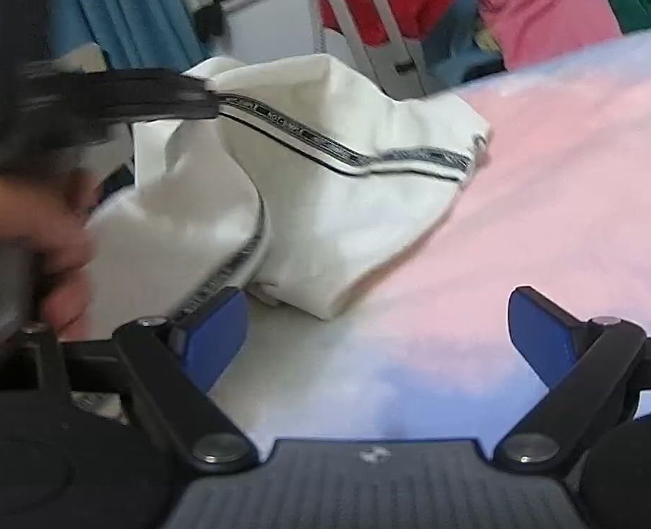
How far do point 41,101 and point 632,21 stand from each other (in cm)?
109.3

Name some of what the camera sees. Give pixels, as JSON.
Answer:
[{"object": "garment", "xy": [362, 185]}]

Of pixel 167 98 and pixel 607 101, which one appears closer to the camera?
pixel 167 98

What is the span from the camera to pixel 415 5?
1.145 metres

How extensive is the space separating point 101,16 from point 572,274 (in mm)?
2077

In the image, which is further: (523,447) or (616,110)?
(616,110)

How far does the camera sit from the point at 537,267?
25.7 cm

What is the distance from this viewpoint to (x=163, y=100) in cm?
17.9

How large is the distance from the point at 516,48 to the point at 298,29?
85.8cm

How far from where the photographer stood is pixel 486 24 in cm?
119.2

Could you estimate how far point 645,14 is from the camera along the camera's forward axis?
32.38 inches

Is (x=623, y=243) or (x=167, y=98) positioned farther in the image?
(x=623, y=243)

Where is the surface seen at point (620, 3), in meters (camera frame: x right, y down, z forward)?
(0.628, -0.544, 0.888)

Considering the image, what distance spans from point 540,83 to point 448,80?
2.949 ft

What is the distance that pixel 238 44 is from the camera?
176.7 centimetres

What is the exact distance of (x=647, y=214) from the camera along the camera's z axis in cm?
24.4

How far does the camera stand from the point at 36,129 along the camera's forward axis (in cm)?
13.9

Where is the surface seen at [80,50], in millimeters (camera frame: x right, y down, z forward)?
(-725, -587, 1307)
